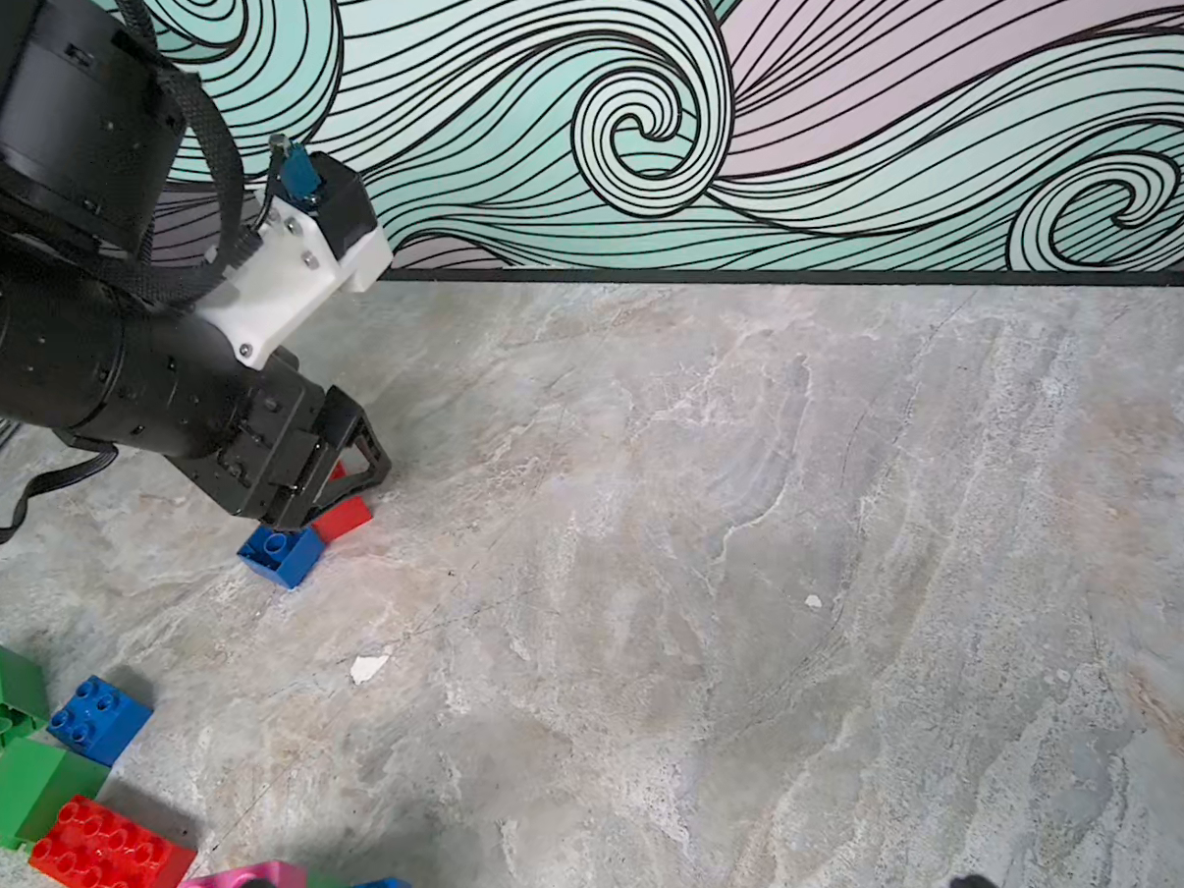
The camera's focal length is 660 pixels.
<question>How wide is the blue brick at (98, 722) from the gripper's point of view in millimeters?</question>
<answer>approx. 38mm</answer>
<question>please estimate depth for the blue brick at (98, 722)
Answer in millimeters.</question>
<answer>approx. 342mm</answer>
